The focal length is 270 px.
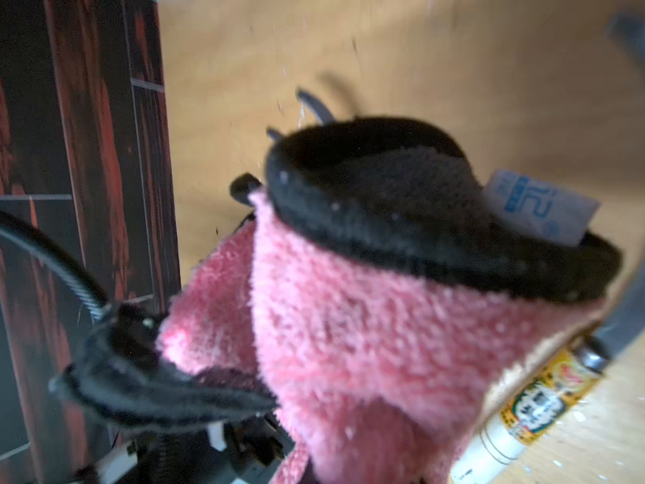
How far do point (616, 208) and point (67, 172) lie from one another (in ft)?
2.64

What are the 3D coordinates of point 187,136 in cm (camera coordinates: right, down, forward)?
(-25.2, -18.7, 54.2)

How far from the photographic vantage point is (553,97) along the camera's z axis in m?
0.14

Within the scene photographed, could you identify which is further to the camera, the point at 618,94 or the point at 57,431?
the point at 57,431

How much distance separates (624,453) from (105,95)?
866 millimetres

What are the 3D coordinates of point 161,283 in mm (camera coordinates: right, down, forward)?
(-404, 97, 735)

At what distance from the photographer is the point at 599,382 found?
0.14 meters

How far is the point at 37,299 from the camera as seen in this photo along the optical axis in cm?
58.8

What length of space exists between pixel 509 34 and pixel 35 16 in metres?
0.76

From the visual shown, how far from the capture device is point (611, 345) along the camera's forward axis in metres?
0.12

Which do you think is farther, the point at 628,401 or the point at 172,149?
the point at 172,149

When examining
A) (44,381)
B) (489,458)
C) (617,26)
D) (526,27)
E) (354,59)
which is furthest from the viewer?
(44,381)

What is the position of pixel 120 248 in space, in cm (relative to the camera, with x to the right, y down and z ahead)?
(-45.4, 1.4, 66.7)

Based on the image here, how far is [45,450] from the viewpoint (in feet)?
2.08

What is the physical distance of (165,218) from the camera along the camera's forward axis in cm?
71.7

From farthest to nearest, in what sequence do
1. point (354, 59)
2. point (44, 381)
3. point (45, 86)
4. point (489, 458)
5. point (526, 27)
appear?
point (44, 381) > point (45, 86) > point (354, 59) > point (489, 458) > point (526, 27)

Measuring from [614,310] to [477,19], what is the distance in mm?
180

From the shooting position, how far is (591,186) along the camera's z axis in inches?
5.22

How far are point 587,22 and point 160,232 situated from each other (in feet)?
2.62

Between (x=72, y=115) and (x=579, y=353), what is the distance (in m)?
0.82

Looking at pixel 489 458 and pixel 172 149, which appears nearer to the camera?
pixel 489 458

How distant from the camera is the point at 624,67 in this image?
0.391 ft

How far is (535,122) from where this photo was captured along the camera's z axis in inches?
5.83
